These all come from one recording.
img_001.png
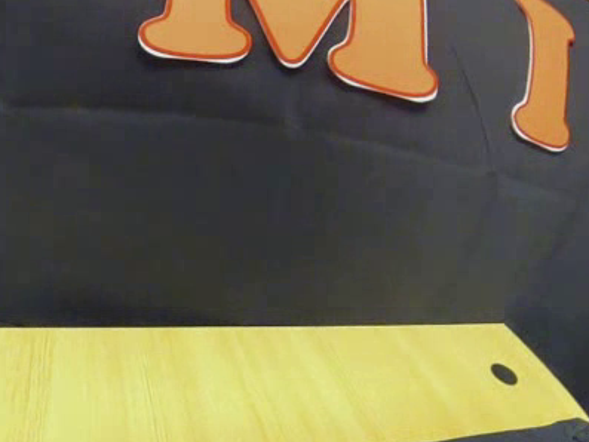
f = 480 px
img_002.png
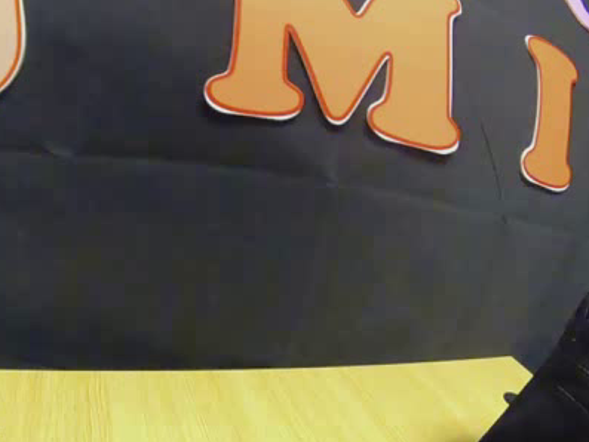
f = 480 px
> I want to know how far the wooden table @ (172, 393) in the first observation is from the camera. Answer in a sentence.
The distance between the lens and the wooden table @ (172, 393) in the first observation is 46.3 cm.
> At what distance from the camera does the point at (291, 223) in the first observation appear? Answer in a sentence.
The point at (291, 223) in the first observation lies at roughly 66.3 cm from the camera.
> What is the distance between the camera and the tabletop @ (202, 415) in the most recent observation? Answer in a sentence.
Seen from the camera, the tabletop @ (202, 415) in the most recent observation lies at a depth of 50.4 cm.
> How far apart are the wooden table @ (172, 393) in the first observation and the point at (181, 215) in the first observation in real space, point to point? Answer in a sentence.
In the real scene, the wooden table @ (172, 393) in the first observation and the point at (181, 215) in the first observation are separated by 25.2 cm, point to point.
